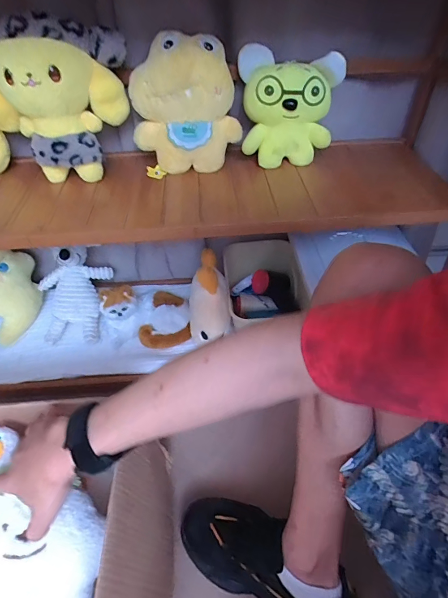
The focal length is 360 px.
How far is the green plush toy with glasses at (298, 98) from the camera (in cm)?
63.2
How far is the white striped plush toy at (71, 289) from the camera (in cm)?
80.7
